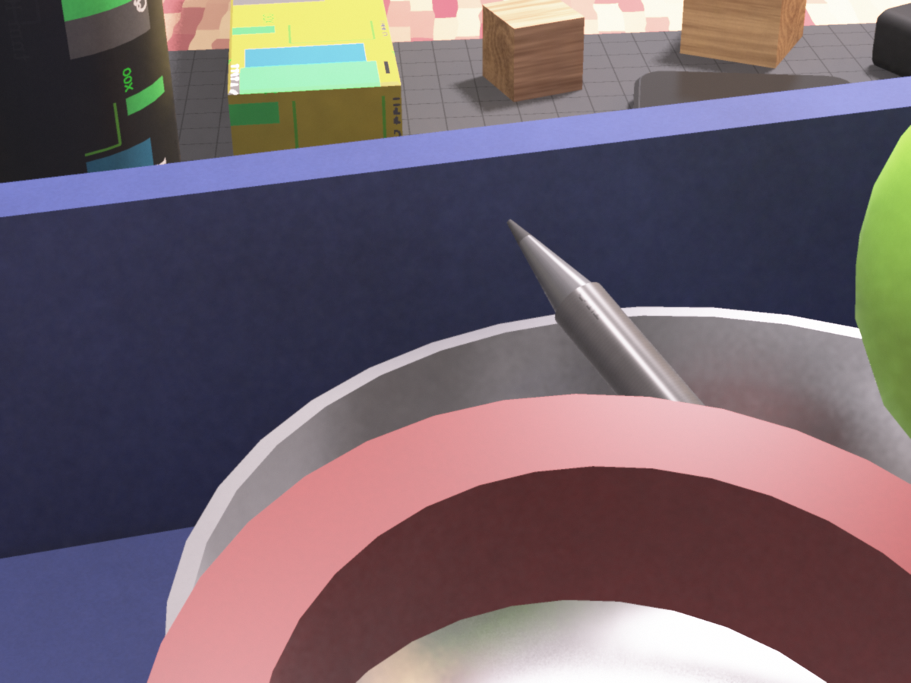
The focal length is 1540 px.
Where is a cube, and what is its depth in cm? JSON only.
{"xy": [532, 48], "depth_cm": 48.4}
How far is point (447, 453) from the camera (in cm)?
17.0
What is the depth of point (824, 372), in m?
0.269
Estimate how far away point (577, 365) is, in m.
0.274
